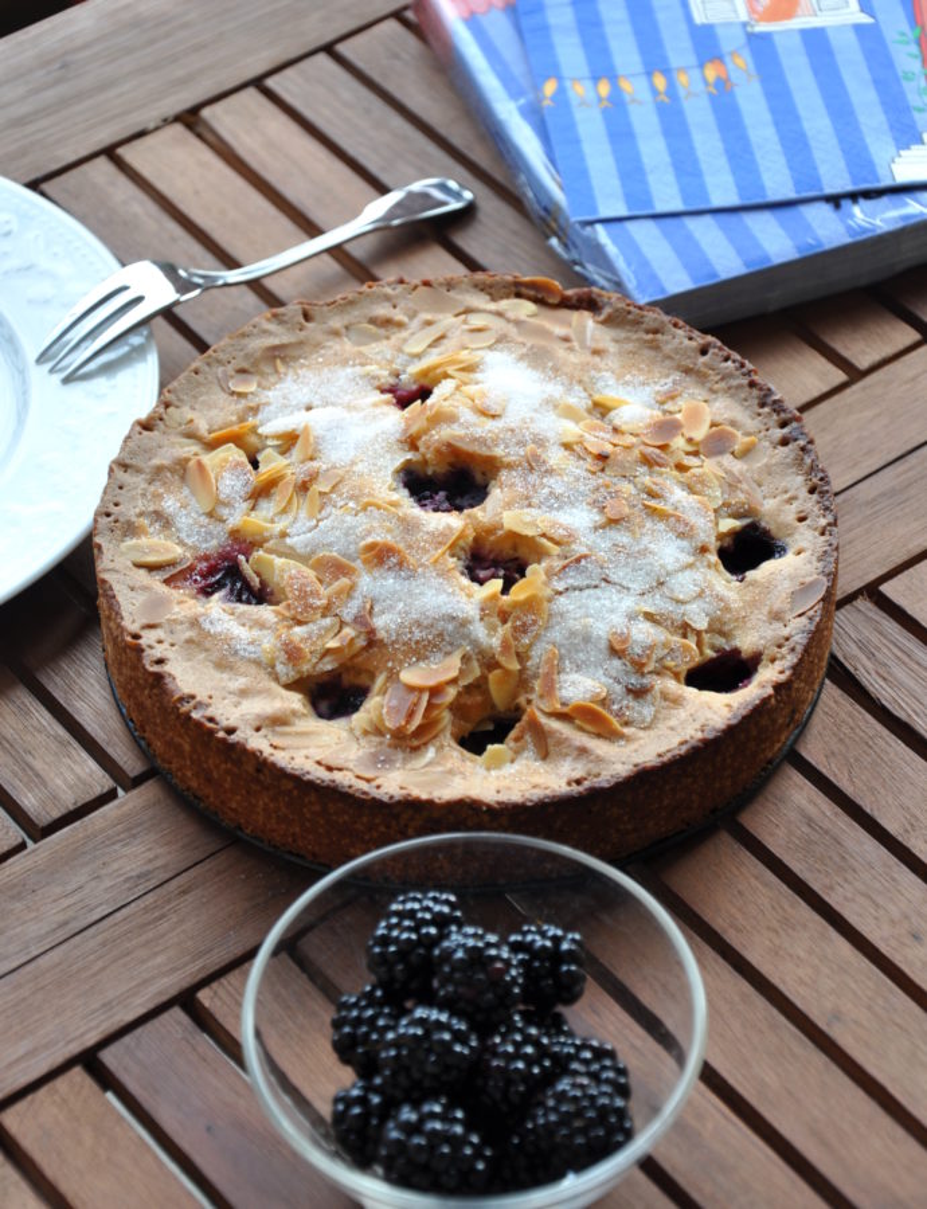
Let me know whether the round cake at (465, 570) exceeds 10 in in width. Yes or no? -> No.
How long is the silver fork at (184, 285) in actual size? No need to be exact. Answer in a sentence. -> At its longest, the silver fork at (184, 285) measures roughly 6 in.
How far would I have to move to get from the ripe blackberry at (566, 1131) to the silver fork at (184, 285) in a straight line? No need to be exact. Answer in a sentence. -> The segment joining the ripe blackberry at (566, 1131) and the silver fork at (184, 285) has a length of 15 in.
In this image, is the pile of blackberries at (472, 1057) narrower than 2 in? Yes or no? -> No.
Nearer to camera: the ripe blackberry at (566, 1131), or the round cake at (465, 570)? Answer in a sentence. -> Of the round cake at (465, 570) and the ripe blackberry at (566, 1131), the one nearer the lens is the ripe blackberry.
